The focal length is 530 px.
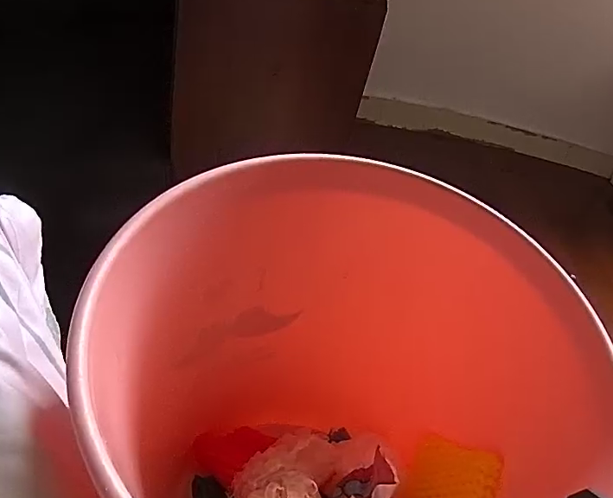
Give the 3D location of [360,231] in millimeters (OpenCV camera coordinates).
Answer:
(29, -10, 288)

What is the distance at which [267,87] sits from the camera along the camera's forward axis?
0.48 meters

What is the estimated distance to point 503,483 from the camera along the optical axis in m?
0.25

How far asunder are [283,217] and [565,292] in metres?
0.14

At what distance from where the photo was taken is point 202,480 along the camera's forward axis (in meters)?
0.32

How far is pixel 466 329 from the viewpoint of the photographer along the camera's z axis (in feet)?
0.94

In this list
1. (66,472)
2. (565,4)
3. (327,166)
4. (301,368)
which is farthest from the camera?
(565,4)

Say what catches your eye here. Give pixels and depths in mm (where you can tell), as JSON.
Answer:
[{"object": "pink bin", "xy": [105, 320], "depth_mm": 183}, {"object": "orange foam net", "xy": [456, 484]}]

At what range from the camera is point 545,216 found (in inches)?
50.52

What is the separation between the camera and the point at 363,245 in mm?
294

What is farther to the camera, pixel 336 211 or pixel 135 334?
pixel 336 211

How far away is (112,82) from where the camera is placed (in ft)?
2.07

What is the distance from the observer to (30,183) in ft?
1.54

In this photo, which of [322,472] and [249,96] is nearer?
[322,472]

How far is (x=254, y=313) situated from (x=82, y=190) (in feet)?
0.90

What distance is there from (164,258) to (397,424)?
21.3 centimetres

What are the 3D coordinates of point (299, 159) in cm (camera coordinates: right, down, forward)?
(-0.3, -4.4, 25.7)

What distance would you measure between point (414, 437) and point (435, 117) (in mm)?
1214
